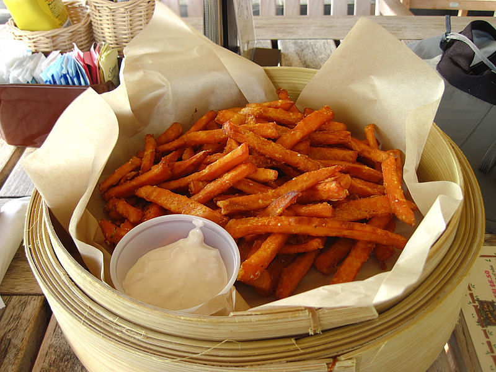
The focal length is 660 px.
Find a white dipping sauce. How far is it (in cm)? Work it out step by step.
Position in the image: (178, 274)
Endpoints: (124, 289), (222, 261)
Size in the image = sqrt((222 - 124)^2 + (289 - 261)^2) = 102 px
True size ≈ 5.1 cm
Distance = focal length * true size / size in the image = 660 * 5.1 / 102 = 33.0 cm
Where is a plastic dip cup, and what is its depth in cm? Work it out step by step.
Position in the image: (170, 235)
Endpoints: (115, 248), (235, 244)
Size in the image = sqrt((235 - 115)^2 + (248 - 244)^2) = 120 px
True size ≈ 6.5 cm
Distance = focal length * true size / size in the image = 660 * 6.5 / 120 = 35.8 cm
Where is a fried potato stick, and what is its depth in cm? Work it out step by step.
Position in the image: (312, 228)
Endpoints: (227, 223), (405, 238)
Size in the image = sqrt((405 - 227)^2 + (238 - 223)^2) = 179 px
True size ≈ 9.5 cm
Distance = focal length * true size / size in the image = 660 * 9.5 / 179 = 35.0 cm
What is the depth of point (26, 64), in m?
0.503
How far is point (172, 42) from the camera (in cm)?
44.0
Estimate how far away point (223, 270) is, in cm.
34.2
